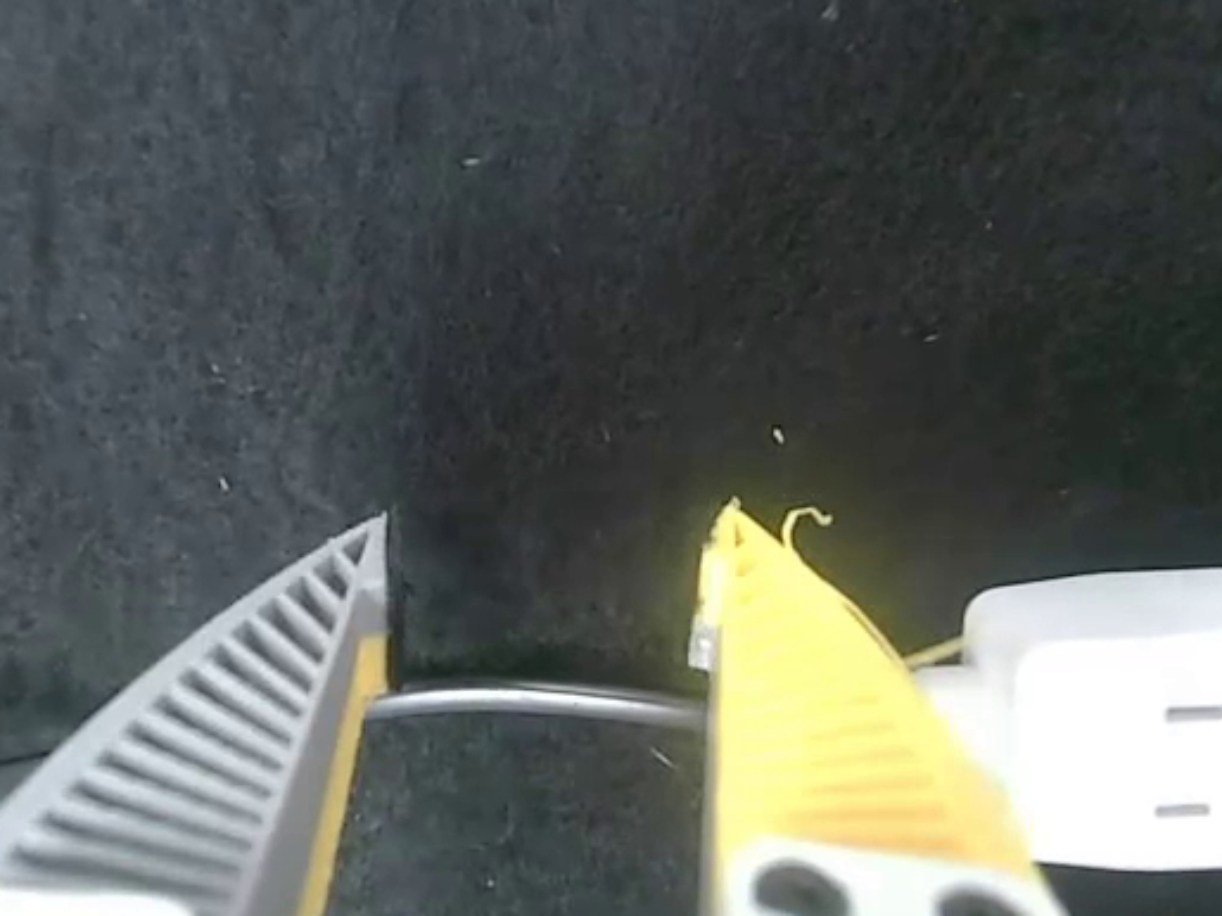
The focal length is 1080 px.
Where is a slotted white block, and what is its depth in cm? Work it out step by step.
Position in the image: (1130, 713)
Edge pixels: (1108, 573), (1108, 869)
Size in the image = 869 - 573 = 296 px
Real size ~ 3.2 cm
Depth = focal length * real size / size in the image = 1080 * 3.2 / 296 = 11.7 cm
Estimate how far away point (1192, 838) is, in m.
0.114
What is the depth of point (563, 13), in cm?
11.9
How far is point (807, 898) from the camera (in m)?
0.075
